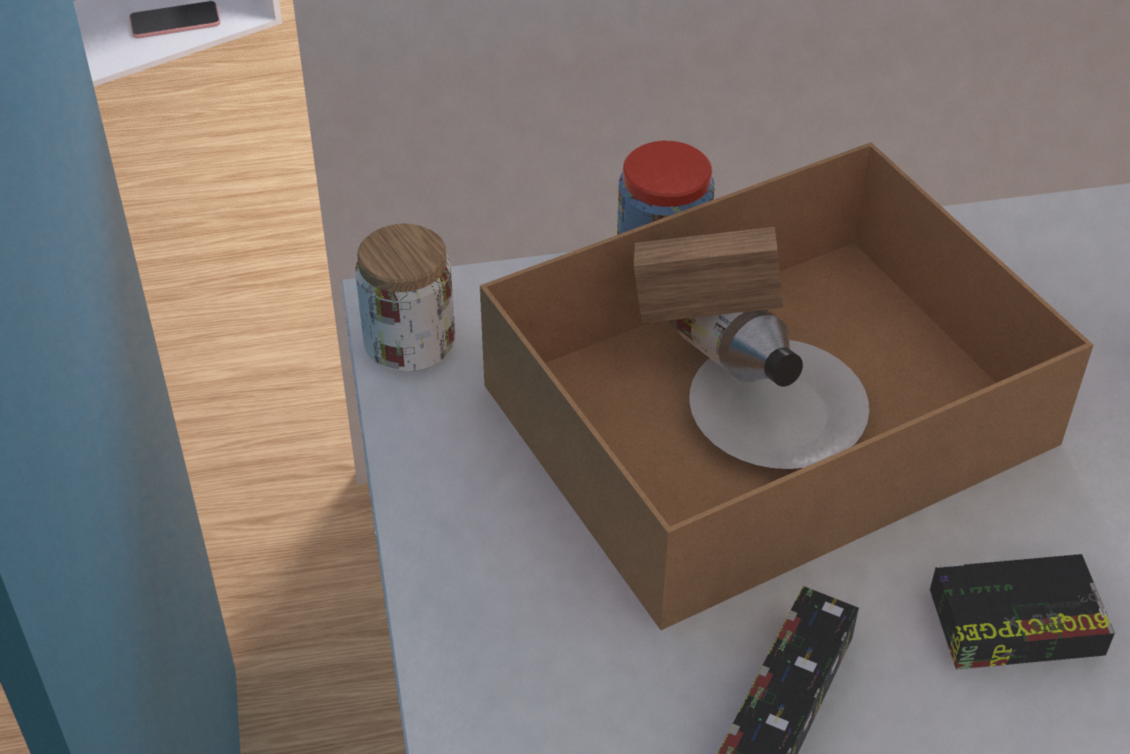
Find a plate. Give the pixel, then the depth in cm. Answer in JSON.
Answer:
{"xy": [782, 413], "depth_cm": 144.1}

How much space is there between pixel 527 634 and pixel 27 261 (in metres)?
0.500

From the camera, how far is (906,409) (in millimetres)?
1450

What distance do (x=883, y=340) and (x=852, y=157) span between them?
16.8cm

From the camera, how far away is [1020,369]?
4.703ft

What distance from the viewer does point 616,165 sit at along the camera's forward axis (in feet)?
6.203

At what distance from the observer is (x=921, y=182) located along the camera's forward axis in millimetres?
1996

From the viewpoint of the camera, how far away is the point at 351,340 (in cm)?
151.2

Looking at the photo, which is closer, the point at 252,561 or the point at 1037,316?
the point at 1037,316

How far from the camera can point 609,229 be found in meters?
1.958

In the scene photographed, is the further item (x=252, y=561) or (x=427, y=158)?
(x=252, y=561)

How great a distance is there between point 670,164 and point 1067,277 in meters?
0.403

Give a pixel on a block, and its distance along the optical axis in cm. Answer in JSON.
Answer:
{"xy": [708, 275], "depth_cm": 138.9}

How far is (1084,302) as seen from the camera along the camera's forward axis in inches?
61.01

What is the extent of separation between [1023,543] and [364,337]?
0.590 meters

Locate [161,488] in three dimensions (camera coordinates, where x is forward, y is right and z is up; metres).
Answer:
(1.488, -0.359, -0.100)

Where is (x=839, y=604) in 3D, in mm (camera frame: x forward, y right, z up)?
(1257, 207, -171)

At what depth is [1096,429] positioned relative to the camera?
143.8cm

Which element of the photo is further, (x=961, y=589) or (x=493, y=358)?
(x=493, y=358)
